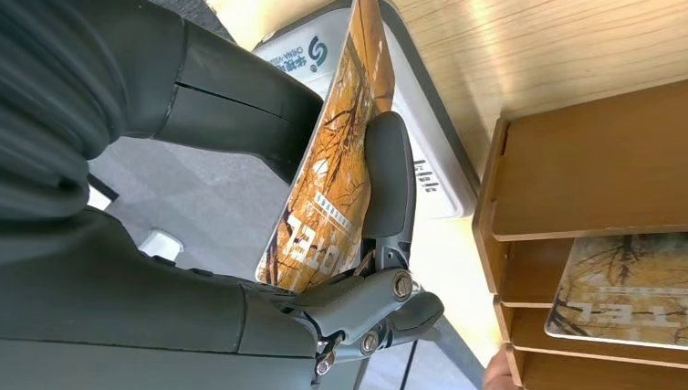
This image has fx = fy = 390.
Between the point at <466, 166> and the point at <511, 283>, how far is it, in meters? Straight line: 0.07m.
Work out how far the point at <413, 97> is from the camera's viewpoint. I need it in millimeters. Its depth is about 183mm.
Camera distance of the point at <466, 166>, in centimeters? Around 22cm.
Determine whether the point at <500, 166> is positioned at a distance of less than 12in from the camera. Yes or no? yes
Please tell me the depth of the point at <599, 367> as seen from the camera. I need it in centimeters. 18cm from the camera.
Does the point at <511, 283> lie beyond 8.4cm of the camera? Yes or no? yes
